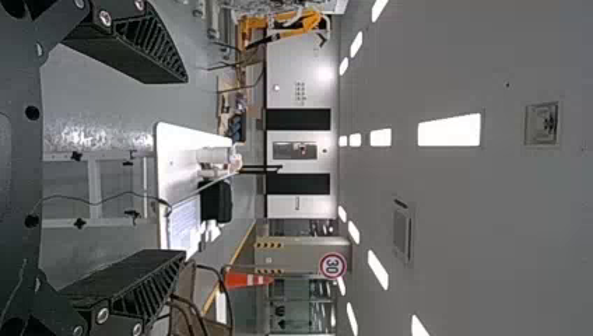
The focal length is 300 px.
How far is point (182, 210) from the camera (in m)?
1.316
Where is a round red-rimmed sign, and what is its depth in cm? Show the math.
Pixel: (332, 266)
Edges: (319, 266), (346, 266)
Span in the image = 346 − 319 = 27 px
Real span ≈ 46.0 cm
Depth = focal length × real span ÷ span in the image = 300 × 46.0 ÷ 27 = 511.1 cm
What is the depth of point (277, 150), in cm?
808.6
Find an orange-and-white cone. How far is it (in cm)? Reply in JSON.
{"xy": [244, 280], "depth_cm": 473.0}
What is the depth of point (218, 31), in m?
4.572
